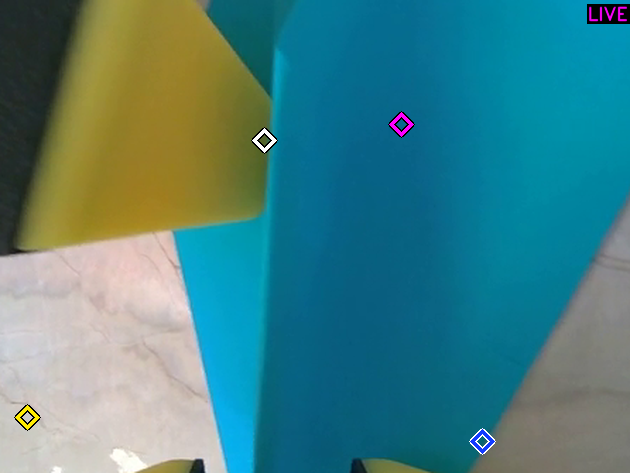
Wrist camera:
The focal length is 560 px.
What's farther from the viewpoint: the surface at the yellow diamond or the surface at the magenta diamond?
The surface at the yellow diamond.
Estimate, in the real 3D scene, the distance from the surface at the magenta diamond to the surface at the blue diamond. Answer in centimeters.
Approx. 5.4 cm.
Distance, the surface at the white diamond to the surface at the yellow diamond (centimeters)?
Approx. 13.5 cm.
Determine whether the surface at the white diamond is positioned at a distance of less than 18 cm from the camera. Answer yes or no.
Yes.
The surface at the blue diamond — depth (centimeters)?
Approx. 9.1 cm.
